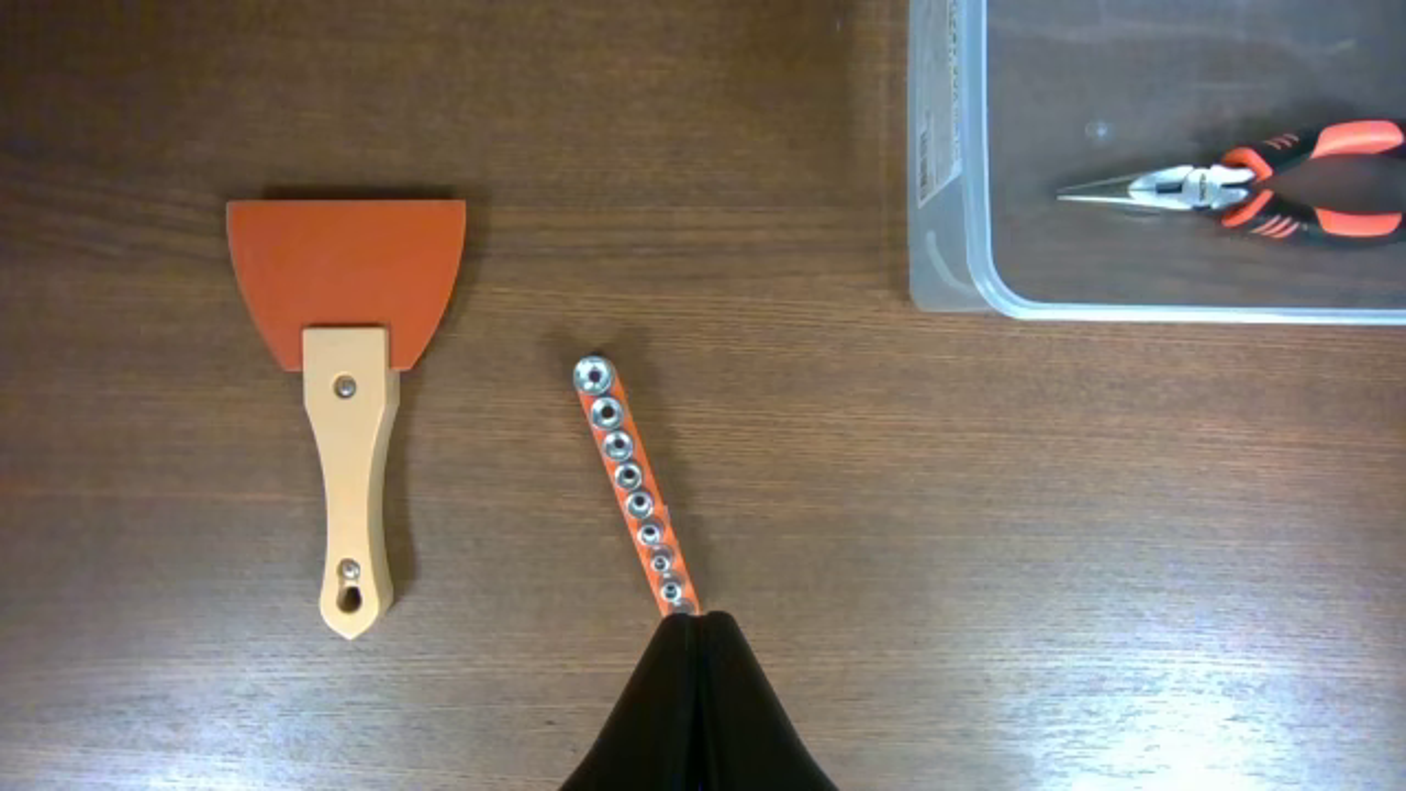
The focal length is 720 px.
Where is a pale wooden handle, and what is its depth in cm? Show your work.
Location: (348, 376)
Edge pixels: (351, 328), (351, 638)
Apparent span = 638 − 328 = 310 px
Actual span ≈ 12.8 cm
Depth = focal length × actual span / apparent span = 720 × 12.8 / 310 = 29.7 cm
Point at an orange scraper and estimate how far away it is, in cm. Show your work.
Location: (343, 262)
Edge pixels: (347, 201), (347, 638)
Apparent span = 638 − 201 = 437 px
Actual span ≈ 18.1 cm
Depth = focal length × actual span / apparent span = 720 × 18.1 / 437 = 29.8 cm
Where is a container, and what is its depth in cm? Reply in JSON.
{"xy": [1070, 91], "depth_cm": 31.5}
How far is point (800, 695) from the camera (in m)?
0.316
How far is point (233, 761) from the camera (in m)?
0.309
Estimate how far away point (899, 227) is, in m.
0.314
